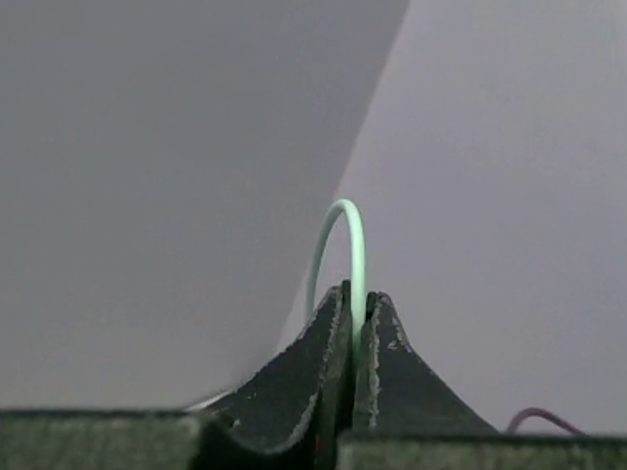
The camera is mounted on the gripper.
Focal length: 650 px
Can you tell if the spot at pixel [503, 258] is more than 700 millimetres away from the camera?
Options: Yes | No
Yes
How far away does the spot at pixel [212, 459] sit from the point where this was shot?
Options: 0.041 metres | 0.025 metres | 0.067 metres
0.041 metres
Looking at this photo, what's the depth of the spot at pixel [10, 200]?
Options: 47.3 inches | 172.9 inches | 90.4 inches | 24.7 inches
24.7 inches
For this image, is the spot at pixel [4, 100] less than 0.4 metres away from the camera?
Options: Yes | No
No
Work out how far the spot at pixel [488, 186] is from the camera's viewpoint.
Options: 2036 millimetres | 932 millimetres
932 millimetres
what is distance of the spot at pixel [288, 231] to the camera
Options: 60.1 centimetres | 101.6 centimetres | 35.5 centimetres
101.6 centimetres
